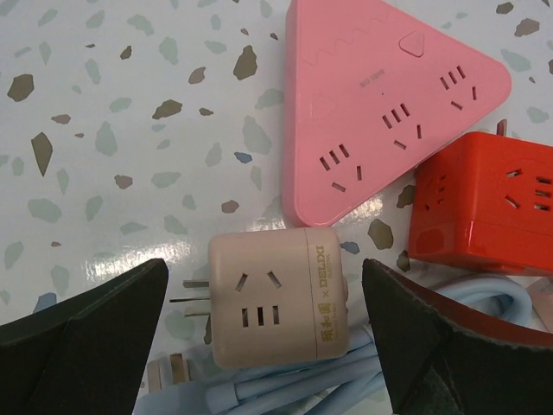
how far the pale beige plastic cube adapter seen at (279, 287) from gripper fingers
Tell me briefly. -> Straight-line range from the fingertips to the pale beige plastic cube adapter seen at (279, 287): 0.013m.
